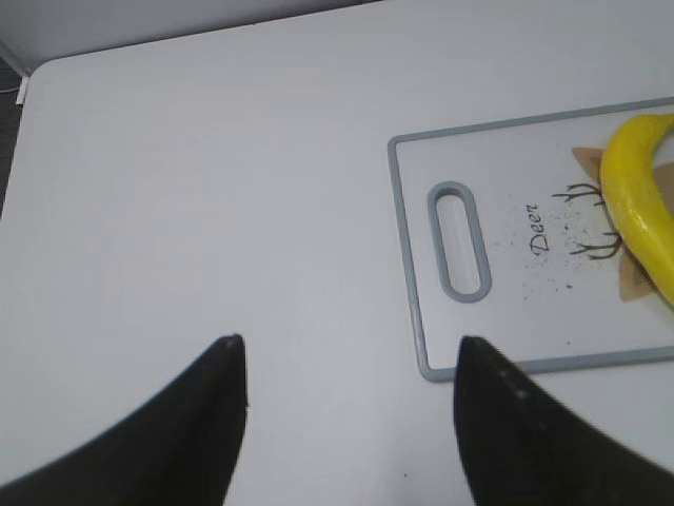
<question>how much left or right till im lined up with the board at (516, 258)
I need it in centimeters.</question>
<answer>14.0 cm to the right</answer>
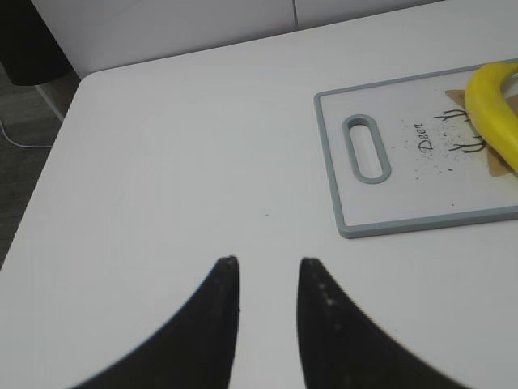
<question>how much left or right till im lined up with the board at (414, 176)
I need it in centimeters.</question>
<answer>15.8 cm to the right</answer>
